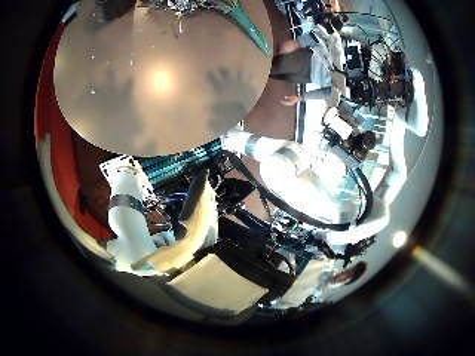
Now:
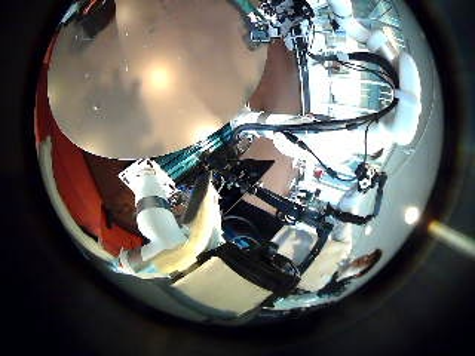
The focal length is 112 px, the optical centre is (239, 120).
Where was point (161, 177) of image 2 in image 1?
[140, 178]
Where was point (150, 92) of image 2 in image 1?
[150, 93]
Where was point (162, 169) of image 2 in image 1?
[143, 171]
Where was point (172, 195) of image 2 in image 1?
[149, 199]
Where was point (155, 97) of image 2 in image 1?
[153, 98]
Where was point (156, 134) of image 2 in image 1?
[148, 134]
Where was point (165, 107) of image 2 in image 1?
[159, 109]
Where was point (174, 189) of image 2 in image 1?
[151, 193]
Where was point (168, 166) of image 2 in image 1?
[149, 170]
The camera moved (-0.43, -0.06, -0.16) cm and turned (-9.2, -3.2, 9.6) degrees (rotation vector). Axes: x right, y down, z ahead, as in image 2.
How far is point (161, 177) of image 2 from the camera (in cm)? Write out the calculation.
Match in image 1: (140, 178)
Lens distortion: too large to triangulate
Depth ≈ 29.7 cm
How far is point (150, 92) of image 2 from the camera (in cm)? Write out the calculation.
Match in image 1: (150, 93)
Lens distortion: too large to triangulate
Depth ≈ 21.5 cm
